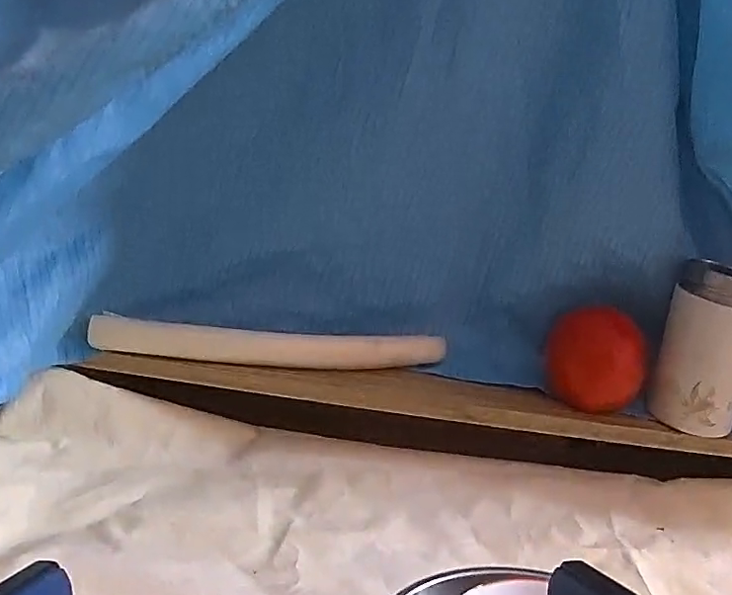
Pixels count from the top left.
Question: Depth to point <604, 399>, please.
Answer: 48 cm

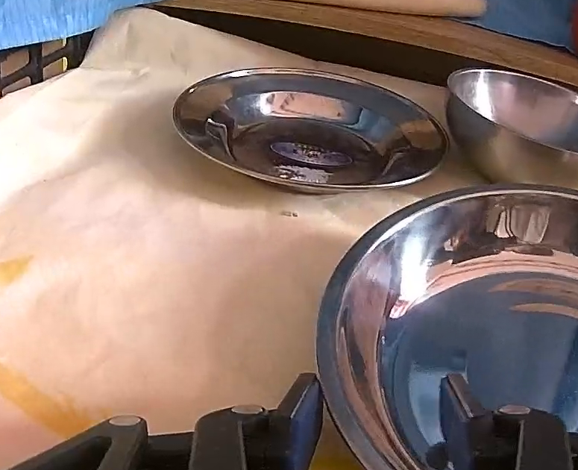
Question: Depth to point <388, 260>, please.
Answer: 18 cm

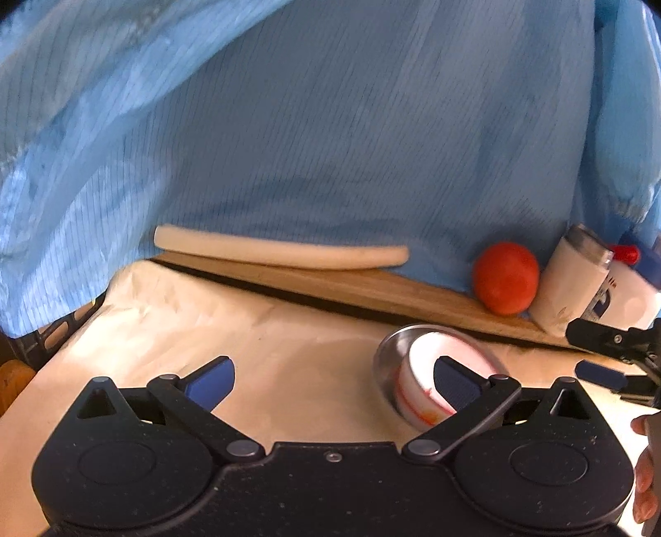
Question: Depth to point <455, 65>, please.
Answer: 21 cm

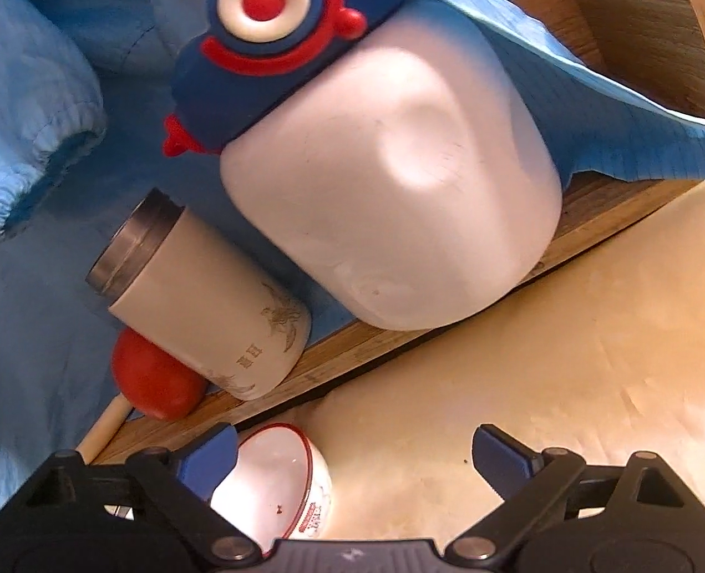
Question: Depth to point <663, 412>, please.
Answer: 12 cm

